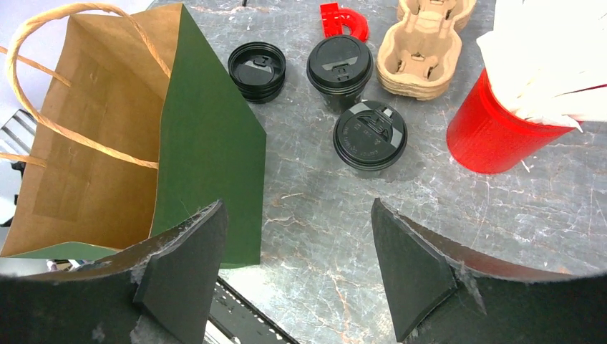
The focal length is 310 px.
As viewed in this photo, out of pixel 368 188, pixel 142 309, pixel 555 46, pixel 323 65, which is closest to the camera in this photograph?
pixel 142 309

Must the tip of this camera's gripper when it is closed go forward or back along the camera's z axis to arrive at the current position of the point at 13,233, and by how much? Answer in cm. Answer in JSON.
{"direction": "forward", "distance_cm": 7.4}

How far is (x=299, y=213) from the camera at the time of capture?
0.464 meters

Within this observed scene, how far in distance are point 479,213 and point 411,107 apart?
0.607 feet

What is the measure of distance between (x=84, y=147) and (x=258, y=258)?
10.23 inches

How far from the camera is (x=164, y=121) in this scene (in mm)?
228

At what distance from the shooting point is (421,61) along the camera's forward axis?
0.467 meters

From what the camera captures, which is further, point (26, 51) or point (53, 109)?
point (26, 51)

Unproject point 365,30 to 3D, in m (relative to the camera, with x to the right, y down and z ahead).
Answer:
(0.109, -0.245, 0.529)

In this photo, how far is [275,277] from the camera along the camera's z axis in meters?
0.442

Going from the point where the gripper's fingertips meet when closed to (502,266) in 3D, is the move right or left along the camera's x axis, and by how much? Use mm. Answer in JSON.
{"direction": "right", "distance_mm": 50}

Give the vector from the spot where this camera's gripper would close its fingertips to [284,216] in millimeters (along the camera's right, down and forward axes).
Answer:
(-25, 48, 316)

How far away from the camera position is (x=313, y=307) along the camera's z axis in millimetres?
422

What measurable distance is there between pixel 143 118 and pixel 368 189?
31.0 centimetres

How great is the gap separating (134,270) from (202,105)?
23.4 cm

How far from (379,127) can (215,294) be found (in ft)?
1.076

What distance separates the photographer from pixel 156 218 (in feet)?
0.694

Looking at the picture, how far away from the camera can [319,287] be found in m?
0.428

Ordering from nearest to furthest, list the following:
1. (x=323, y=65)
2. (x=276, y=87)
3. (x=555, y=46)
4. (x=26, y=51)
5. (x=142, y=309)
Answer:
(x=142, y=309) < (x=555, y=46) < (x=323, y=65) < (x=276, y=87) < (x=26, y=51)

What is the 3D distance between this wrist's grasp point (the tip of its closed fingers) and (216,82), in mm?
211

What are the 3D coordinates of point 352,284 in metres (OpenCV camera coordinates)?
(0.069, 0.152, 0.422)

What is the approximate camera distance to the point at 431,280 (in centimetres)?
8.2

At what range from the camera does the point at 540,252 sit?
395mm

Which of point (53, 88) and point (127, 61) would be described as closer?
point (53, 88)

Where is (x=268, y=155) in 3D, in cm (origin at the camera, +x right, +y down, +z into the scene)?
(-5.3, -2.8, 50.0)

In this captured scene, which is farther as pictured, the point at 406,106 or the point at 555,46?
the point at 406,106

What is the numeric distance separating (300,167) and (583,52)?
1.136 feet
